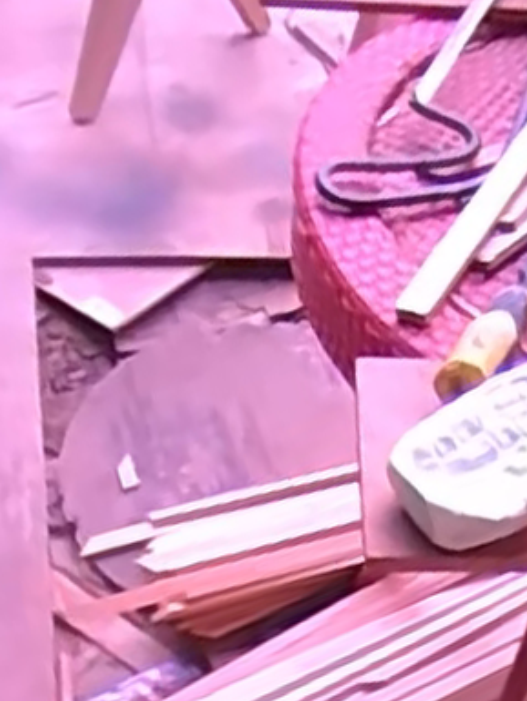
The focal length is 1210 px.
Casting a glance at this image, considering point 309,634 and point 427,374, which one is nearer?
point 427,374

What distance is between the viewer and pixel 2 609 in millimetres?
1452

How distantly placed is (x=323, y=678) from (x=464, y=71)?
0.627m

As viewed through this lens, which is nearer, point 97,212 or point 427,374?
point 427,374

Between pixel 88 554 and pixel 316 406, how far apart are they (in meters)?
0.362

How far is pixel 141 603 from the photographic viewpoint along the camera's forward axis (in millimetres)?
1377

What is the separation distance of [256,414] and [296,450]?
89 mm

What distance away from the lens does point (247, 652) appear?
138.3cm

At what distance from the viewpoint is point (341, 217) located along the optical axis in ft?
2.735

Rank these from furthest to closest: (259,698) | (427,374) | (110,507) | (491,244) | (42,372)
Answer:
(42,372)
(110,507)
(259,698)
(491,244)
(427,374)

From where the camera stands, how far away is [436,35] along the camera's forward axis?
40.84 inches

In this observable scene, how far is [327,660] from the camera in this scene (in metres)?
1.285

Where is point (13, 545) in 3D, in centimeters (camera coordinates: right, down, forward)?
(-30.2, 23.8, 149.5)

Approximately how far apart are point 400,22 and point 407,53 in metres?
0.046

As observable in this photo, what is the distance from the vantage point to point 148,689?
4.599ft

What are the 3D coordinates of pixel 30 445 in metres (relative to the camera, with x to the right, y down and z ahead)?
(-0.299, 0.125, 1.605)

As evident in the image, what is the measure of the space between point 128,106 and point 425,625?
106.7 centimetres

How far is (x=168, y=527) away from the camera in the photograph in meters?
1.486

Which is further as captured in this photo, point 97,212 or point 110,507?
point 97,212

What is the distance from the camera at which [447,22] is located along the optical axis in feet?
3.407

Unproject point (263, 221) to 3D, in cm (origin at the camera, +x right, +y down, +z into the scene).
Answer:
(0.2, -18.9, 184.9)

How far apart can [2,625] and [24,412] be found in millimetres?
303

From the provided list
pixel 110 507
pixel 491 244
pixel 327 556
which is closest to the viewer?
pixel 491 244
